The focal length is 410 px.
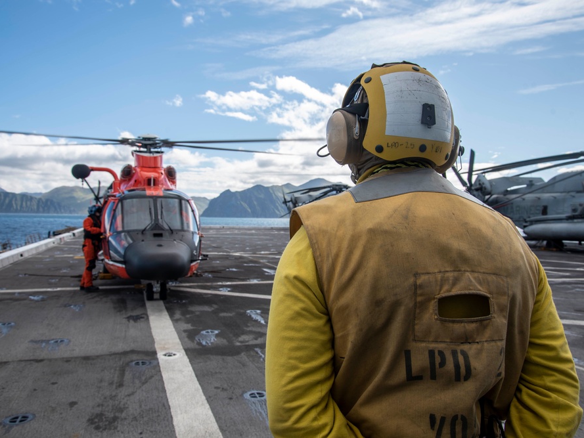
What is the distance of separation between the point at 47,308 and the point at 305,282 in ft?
23.7

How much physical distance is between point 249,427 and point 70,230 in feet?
113

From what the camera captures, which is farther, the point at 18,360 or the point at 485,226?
the point at 18,360

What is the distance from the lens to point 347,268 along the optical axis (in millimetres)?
1292

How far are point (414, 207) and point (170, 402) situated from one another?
316cm

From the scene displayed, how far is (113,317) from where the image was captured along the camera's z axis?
21.1 feet

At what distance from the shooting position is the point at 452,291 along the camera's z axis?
128cm

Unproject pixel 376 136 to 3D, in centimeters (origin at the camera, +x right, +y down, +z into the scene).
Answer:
(32, -32, 157)

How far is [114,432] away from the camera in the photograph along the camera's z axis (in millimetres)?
3113

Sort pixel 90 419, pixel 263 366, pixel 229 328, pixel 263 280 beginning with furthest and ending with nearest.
pixel 263 280
pixel 229 328
pixel 263 366
pixel 90 419

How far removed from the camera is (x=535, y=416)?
4.80 ft

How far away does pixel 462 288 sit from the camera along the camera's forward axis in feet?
4.24

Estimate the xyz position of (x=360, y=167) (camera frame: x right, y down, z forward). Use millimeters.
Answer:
(294, -221, 1737)

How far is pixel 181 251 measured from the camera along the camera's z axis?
746 cm

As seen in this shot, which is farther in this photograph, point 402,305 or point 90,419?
point 90,419

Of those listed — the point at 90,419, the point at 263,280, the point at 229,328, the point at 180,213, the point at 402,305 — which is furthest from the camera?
the point at 263,280

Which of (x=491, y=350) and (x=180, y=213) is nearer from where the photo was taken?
(x=491, y=350)

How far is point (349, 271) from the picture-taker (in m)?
1.29

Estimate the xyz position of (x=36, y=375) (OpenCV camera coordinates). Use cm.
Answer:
(-263, 161, 413)

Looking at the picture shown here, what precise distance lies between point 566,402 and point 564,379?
3.3 inches

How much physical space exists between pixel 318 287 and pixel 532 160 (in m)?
17.7

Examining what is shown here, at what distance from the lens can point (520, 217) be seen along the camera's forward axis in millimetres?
21226

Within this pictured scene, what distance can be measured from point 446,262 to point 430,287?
10 centimetres
